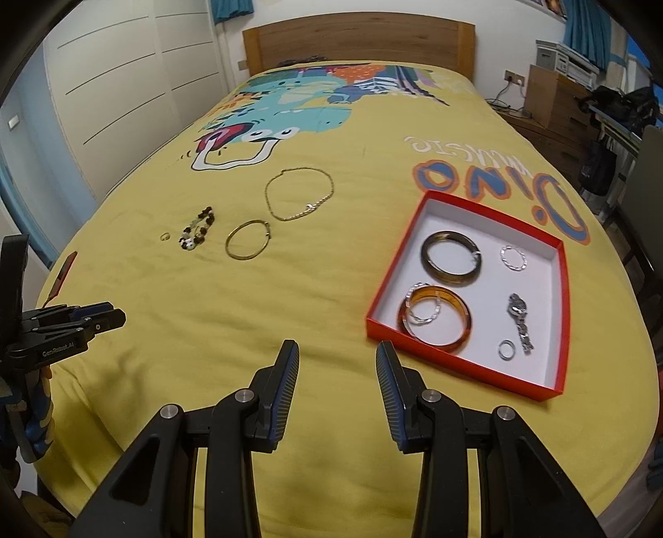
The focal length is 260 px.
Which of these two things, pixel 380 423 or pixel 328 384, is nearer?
pixel 380 423

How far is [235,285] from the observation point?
28.4cm

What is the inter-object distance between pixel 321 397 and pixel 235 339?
106 millimetres

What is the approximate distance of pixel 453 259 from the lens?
10.90 inches

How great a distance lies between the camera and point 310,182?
385 mm

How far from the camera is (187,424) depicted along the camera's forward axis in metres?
0.064

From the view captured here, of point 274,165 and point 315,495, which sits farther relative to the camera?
point 274,165

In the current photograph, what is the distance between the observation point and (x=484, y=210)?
279 mm

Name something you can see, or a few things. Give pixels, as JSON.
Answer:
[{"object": "amber bangle", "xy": [435, 318]}, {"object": "gold bangle", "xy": [248, 240]}, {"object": "wooden headboard", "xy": [358, 39]}, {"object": "dark bangle", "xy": [451, 258]}, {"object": "gold chain necklace", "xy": [300, 193]}, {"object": "red box", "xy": [560, 314]}]

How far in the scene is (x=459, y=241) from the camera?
0.290 metres

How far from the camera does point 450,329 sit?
0.229 m

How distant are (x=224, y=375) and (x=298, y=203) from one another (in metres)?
0.252

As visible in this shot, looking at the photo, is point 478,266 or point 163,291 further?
point 163,291

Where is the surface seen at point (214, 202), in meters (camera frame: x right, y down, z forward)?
(-0.210, -0.137, 0.390)

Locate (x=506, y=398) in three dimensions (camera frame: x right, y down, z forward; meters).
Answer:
(0.152, 0.104, 0.173)

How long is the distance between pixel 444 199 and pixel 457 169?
14.8 cm

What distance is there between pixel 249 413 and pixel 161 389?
22.6 centimetres

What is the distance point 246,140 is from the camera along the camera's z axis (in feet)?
1.790
